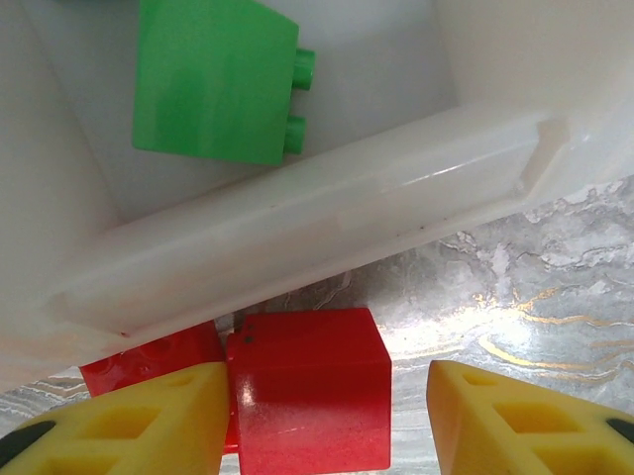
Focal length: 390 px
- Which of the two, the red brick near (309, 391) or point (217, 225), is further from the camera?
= red brick near (309, 391)
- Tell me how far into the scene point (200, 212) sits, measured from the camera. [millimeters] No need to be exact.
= 79
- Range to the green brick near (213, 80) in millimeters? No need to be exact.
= 76
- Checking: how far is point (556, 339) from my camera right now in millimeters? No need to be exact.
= 130
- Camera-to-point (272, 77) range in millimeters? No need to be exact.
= 83
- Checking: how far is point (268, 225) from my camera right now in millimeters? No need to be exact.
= 69
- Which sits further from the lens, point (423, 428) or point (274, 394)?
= point (423, 428)
